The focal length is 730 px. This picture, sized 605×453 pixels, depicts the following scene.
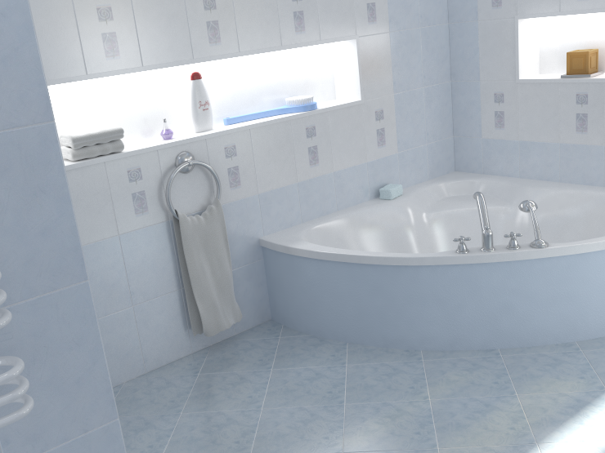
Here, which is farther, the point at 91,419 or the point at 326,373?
the point at 326,373

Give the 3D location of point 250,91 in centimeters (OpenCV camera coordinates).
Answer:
(-26, -68, 369)

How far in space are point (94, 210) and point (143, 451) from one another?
3.33 ft

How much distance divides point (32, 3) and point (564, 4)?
2558 mm

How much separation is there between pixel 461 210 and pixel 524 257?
1.04 metres

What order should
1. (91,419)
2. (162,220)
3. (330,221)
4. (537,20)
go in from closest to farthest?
(91,419) < (162,220) < (330,221) < (537,20)

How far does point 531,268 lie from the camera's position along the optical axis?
304 cm

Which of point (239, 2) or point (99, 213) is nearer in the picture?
point (99, 213)

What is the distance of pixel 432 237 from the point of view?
13.1ft

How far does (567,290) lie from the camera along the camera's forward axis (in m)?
3.08

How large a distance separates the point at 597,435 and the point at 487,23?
2.47 metres

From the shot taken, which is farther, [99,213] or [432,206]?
[432,206]

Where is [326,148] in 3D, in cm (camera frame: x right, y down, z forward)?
(13, -41, 382)

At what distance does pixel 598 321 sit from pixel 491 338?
46cm

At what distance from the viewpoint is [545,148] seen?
402 cm

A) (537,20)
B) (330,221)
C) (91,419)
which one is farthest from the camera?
(537,20)

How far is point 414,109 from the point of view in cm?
422

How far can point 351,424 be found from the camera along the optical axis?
2.70 metres

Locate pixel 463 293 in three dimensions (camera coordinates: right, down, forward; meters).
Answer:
(0.69, 0.29, 3.10)

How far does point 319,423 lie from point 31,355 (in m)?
1.50

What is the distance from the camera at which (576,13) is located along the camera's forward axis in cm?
369

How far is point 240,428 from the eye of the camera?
2.76 meters

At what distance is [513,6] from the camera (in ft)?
13.0
